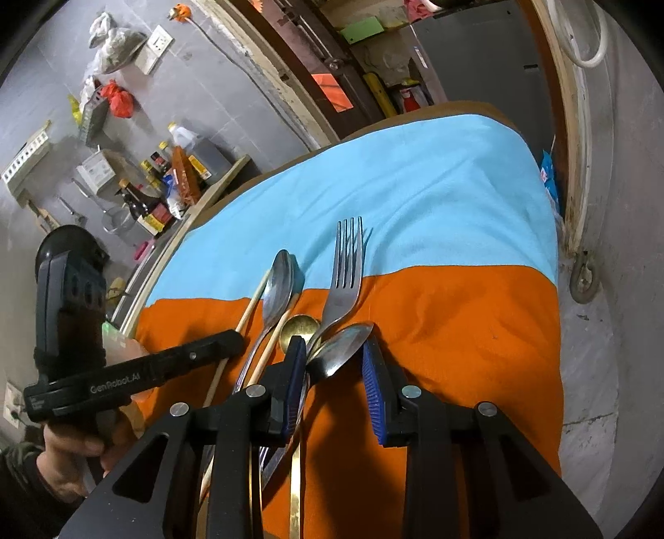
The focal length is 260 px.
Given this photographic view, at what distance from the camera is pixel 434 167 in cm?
15.3

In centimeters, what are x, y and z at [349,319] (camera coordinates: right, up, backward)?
(1.1, -2.4, -14.0)

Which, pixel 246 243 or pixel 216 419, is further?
pixel 246 243

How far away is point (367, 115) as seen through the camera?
1.179m

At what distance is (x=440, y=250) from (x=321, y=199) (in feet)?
0.375

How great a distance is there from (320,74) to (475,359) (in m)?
1.476

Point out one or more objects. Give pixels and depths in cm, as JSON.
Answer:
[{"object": "gold spoon", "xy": [299, 326], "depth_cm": 15.3}, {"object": "smaller steel spoon", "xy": [342, 346], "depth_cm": 11.7}, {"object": "large spoon", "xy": [279, 285], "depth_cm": 17.4}]

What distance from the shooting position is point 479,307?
10.2 centimetres

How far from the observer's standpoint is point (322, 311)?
154 mm

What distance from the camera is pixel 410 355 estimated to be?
0.350 ft

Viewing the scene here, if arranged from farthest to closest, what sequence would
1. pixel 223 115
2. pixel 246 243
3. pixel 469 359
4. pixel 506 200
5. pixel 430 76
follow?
1. pixel 430 76
2. pixel 223 115
3. pixel 246 243
4. pixel 506 200
5. pixel 469 359

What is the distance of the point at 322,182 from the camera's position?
0.708 ft

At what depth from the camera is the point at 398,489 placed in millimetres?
73

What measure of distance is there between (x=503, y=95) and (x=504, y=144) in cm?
86.6

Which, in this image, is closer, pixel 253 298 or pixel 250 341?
pixel 250 341

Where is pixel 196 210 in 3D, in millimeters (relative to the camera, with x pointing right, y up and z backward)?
(-362, 181, -608)

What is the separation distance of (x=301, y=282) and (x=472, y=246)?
4.42 inches

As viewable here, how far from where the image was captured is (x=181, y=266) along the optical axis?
1.058 feet
